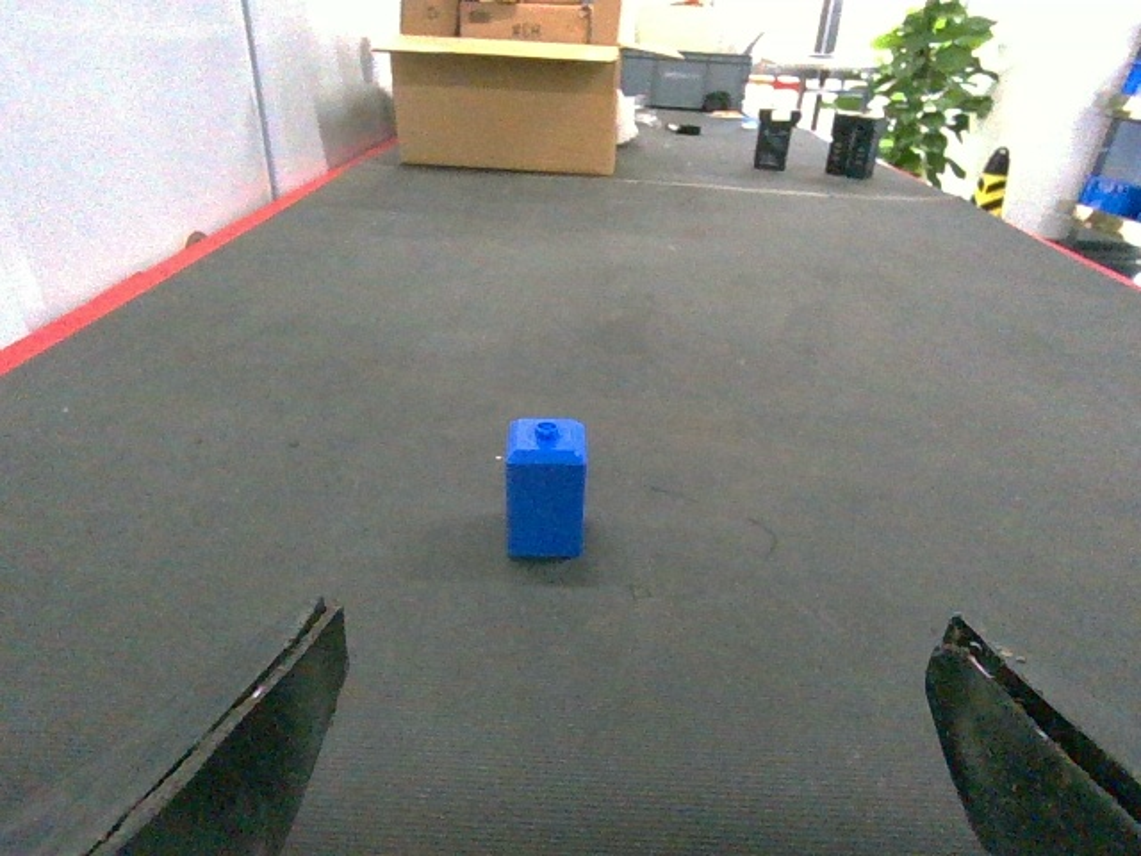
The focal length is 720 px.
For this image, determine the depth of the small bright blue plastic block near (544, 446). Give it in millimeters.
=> 402mm, roughly.
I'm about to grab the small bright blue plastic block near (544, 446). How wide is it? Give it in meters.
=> It measures about 0.043m.
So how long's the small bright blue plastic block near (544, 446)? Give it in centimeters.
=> About 8.2cm, I think.
